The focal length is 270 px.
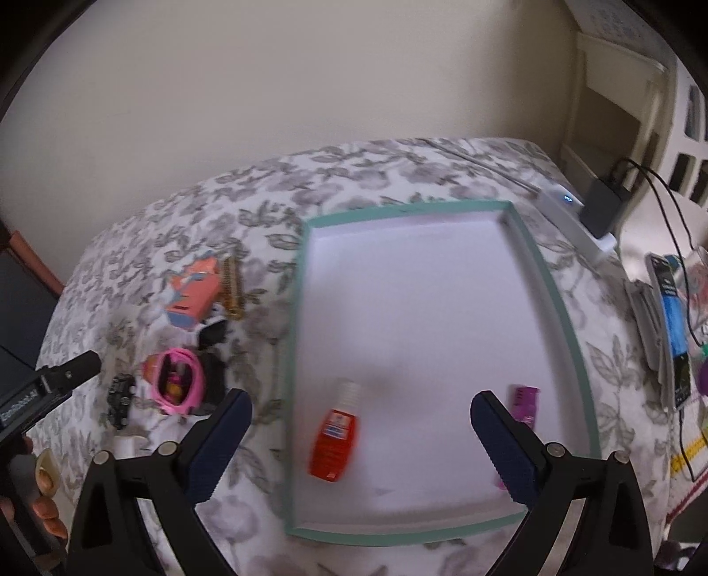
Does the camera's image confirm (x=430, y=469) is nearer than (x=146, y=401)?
Yes

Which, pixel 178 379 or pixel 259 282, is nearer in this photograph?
pixel 178 379

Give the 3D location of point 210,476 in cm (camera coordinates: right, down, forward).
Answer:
(-4.6, 5.1, 6.5)

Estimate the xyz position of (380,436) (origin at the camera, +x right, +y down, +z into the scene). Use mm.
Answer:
(16, 92, 188)

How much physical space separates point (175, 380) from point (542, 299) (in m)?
0.35

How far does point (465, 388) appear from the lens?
0.19m

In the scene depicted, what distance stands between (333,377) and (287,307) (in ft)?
0.29

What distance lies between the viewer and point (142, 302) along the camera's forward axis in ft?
1.04

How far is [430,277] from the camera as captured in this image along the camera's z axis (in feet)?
0.82

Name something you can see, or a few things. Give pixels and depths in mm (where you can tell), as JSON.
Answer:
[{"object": "orange box", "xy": [195, 288], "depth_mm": 234}, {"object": "bed", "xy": [398, 169], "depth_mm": 354}, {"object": "pink ring", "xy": [195, 381]}, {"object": "gold clip", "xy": [232, 288], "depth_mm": 266}, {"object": "small black toy", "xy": [120, 399]}, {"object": "green-rimmed tray", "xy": [549, 284], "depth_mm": 202}]

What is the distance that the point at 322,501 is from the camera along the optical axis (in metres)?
0.17

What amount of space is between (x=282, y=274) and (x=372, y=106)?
346 millimetres

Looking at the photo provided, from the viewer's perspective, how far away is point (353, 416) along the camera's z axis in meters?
0.18

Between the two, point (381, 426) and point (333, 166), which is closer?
point (381, 426)

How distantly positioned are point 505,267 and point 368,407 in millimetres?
187

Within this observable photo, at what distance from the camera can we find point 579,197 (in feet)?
0.94

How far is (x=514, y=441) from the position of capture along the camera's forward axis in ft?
0.22

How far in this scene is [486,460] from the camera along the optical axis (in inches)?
6.41
